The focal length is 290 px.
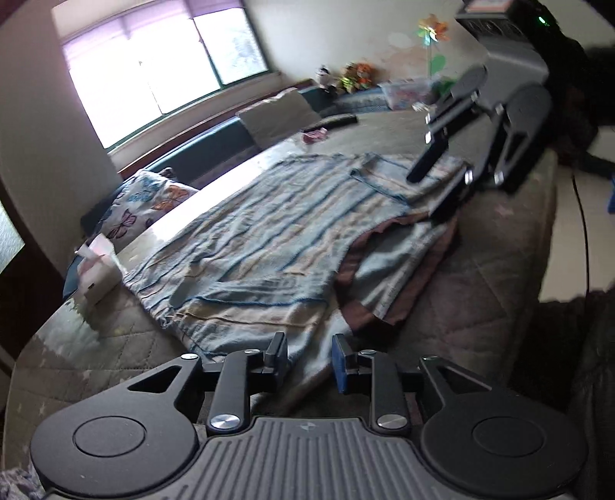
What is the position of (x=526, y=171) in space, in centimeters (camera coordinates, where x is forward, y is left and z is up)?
(14.1, -14.3, 6.5)

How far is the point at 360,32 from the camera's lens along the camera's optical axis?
1778 mm

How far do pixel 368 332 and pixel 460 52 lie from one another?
85.42 inches

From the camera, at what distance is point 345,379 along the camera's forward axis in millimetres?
103

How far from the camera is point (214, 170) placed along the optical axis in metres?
1.914

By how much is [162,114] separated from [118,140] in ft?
1.670

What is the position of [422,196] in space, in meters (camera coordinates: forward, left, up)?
(0.307, -0.130, 0.085)

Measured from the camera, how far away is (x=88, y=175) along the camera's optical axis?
1446 millimetres

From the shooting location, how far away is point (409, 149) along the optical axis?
1.453 ft

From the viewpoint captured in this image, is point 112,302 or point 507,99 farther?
point 112,302

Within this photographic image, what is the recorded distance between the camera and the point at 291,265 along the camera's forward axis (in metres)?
0.291

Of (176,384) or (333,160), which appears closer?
(176,384)

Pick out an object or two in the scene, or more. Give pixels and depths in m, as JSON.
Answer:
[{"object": "quilted tabletop", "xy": [461, 292], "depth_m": 0.198}, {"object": "striped garment", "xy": [269, 231], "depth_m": 0.367}, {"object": "tissue box", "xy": [98, 279], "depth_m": 0.399}]

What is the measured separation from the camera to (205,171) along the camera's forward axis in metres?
1.875

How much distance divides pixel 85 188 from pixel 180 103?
1424 millimetres

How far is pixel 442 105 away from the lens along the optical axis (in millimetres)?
221

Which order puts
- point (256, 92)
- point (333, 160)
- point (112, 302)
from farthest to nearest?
1. point (256, 92)
2. point (333, 160)
3. point (112, 302)

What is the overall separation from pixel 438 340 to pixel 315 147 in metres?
0.564
